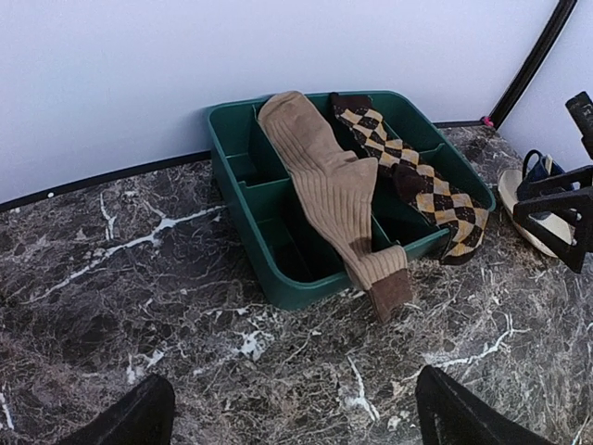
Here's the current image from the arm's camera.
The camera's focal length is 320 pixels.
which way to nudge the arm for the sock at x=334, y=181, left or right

right

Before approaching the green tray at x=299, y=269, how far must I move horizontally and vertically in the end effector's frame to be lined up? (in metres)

0.008 m to the right, 0.093 m down

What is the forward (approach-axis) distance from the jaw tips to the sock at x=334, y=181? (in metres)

0.238 m

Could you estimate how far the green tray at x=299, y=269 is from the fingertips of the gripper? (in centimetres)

24.1 cm

